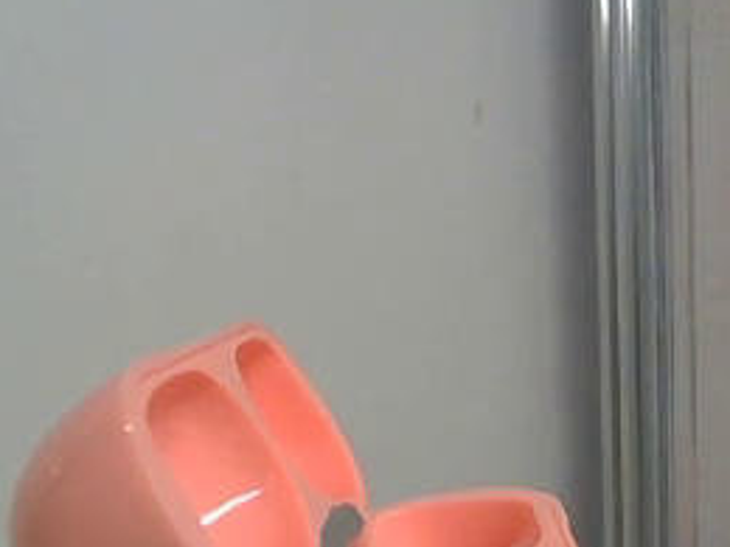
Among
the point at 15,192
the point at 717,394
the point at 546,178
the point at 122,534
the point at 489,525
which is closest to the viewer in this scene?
the point at 122,534

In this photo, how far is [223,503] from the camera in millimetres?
73

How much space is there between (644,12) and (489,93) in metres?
0.15

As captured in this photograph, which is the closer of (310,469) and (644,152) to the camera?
(310,469)

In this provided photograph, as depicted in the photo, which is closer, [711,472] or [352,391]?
[352,391]

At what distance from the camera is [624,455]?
0.94 m

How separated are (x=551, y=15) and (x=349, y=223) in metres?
0.30

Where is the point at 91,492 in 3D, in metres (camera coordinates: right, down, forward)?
(-0.015, 0.012, 0.061)

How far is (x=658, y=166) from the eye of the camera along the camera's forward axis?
92.4 cm

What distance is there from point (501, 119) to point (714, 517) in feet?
1.25

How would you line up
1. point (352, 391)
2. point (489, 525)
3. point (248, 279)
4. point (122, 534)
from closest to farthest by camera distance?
point (122, 534), point (489, 525), point (248, 279), point (352, 391)

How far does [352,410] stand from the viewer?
81.2 cm

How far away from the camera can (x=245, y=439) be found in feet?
0.27

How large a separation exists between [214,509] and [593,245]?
0.96 metres

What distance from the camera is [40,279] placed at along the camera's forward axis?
0.65m

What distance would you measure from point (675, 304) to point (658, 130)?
0.15 metres

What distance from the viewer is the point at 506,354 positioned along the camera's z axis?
36.42 inches

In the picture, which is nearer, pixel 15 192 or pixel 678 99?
pixel 15 192

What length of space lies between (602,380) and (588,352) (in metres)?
0.05

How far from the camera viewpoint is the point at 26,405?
64.7cm

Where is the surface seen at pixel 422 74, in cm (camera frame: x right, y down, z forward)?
(4.6, -15.0, 85.9)

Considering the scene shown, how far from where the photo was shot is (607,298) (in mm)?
940

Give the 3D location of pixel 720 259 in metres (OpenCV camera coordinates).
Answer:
(0.292, -0.012, 0.883)
